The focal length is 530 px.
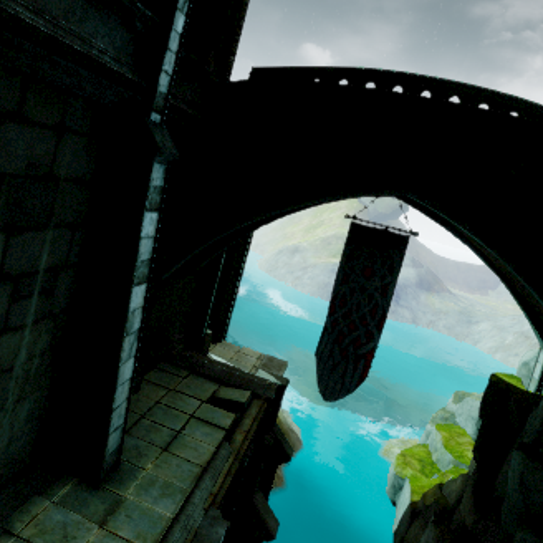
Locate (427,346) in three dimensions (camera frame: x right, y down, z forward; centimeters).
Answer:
(1588, 752, 5948)

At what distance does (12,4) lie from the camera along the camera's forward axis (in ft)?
14.0

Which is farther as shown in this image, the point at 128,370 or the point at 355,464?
the point at 355,464

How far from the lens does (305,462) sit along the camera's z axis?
24.8 metres

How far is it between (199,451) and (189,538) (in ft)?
7.74

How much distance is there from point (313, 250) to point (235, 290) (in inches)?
1985

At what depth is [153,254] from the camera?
8164mm

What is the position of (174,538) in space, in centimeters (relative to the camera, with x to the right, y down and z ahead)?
(-136, 358, 745)

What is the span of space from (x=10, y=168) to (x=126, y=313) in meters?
3.04

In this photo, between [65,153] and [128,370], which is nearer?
[65,153]

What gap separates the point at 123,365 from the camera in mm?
7996

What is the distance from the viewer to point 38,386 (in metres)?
7.28

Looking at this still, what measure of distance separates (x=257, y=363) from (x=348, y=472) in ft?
32.3

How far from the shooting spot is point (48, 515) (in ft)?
23.5

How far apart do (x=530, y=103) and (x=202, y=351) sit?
439 inches

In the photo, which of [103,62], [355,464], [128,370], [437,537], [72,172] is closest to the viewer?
[103,62]

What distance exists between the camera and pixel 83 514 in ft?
24.5

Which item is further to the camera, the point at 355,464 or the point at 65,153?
the point at 355,464

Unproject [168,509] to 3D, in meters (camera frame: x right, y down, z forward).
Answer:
(-1.59, 3.51, 8.16)

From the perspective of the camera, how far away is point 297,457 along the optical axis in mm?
24474

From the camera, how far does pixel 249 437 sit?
1147cm

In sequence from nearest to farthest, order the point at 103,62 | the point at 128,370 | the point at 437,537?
the point at 103,62
the point at 128,370
the point at 437,537

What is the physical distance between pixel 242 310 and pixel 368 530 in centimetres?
3813
